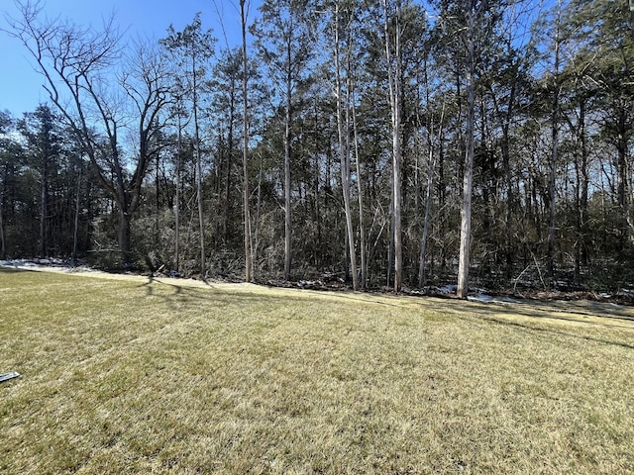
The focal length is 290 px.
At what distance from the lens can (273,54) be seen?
10805 mm

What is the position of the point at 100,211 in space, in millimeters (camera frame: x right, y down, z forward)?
(-19699, -2389, 26188)

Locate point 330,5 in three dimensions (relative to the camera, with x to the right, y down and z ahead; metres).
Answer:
(0.43, -7.40, 9.16)

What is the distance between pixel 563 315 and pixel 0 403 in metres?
8.05

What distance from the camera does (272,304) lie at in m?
5.85

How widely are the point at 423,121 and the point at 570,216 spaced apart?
6491 mm

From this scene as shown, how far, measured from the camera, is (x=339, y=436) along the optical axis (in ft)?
6.30

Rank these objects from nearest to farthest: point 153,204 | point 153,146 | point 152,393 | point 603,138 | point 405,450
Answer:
point 405,450 → point 152,393 → point 603,138 → point 153,146 → point 153,204

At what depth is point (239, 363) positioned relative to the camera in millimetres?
2986

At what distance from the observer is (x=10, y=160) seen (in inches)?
755

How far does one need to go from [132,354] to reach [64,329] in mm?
1459

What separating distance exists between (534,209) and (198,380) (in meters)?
14.0

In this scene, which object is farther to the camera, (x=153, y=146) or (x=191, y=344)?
(x=153, y=146)

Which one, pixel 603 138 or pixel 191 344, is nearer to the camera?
pixel 191 344

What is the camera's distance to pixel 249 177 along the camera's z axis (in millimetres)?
14508

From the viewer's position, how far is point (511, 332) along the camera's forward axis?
14.0ft

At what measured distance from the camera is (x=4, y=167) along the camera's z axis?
19.5 metres

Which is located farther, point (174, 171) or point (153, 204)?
point (153, 204)

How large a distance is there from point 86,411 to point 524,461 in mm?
2946

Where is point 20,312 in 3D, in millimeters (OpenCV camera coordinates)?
(-4592, 1157, 4453)

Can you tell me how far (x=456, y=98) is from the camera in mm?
9391

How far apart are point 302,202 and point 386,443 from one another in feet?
43.5

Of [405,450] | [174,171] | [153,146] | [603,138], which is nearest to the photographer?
[405,450]
